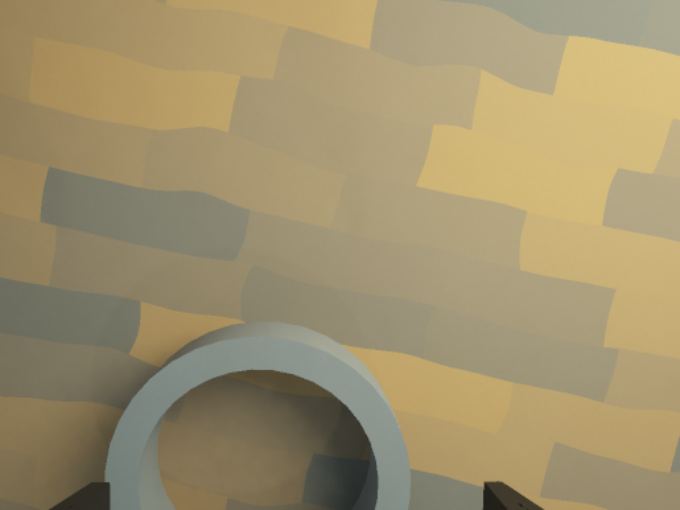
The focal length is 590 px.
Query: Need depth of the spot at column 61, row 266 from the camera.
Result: about 0.197 m
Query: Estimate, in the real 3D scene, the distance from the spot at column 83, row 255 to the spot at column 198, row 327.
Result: about 0.046 m
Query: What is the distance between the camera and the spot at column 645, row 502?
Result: about 0.217 m
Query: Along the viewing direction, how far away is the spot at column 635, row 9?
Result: about 0.201 m
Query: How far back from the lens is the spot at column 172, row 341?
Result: about 0.202 m
